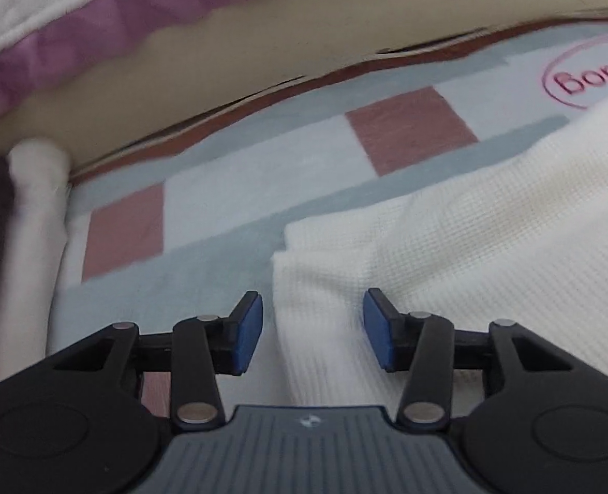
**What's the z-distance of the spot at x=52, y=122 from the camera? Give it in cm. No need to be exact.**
Approximately 27 cm.

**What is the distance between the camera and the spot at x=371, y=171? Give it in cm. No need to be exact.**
The camera is 25 cm from the spot at x=371, y=171.

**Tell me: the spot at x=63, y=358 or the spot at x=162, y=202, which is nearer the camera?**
The closer one is the spot at x=63, y=358.

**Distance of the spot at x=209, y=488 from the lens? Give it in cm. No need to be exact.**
Close to 5 cm.

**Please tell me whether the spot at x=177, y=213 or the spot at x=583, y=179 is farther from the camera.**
The spot at x=177, y=213 is further away.

